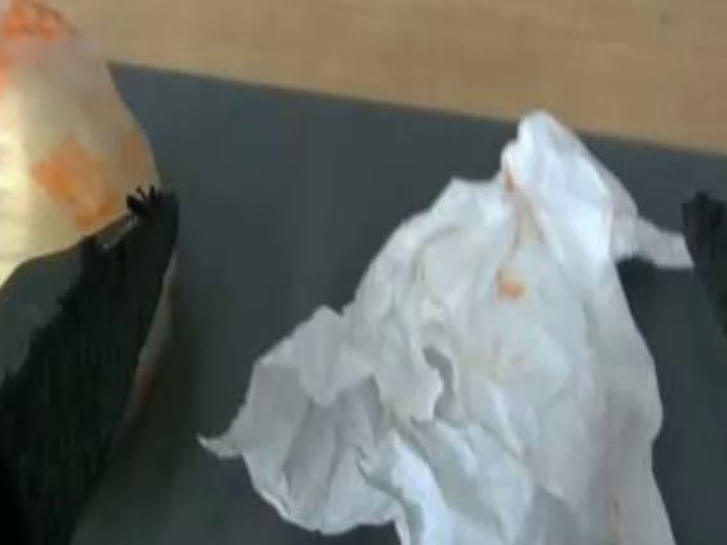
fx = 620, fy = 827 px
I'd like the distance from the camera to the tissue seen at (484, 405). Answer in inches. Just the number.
5
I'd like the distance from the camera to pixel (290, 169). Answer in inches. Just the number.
8
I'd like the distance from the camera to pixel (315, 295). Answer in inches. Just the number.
7
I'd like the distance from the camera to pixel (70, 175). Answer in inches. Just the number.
5
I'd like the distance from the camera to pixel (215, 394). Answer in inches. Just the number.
6
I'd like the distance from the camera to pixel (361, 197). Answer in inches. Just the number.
8
